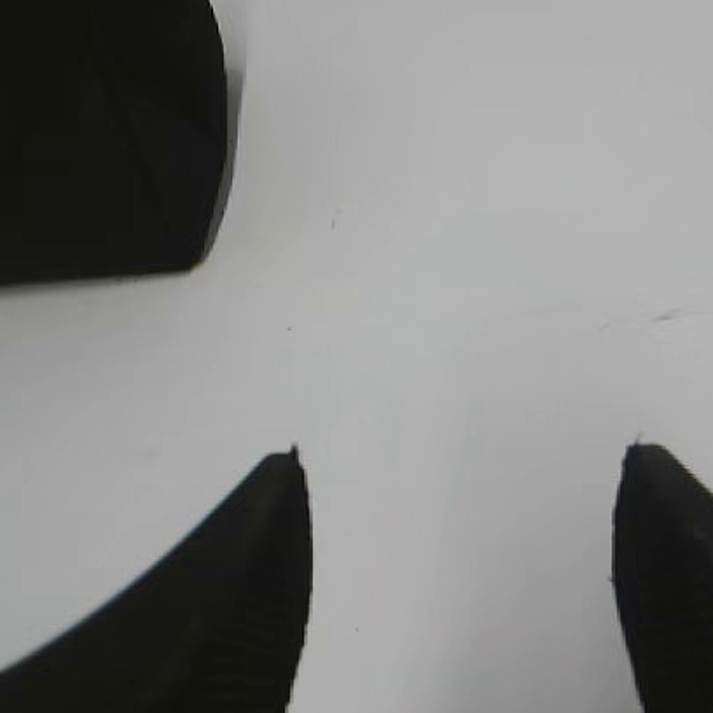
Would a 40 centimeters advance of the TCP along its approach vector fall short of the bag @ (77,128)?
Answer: No
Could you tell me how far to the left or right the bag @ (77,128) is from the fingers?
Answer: Left: 5.9 inches
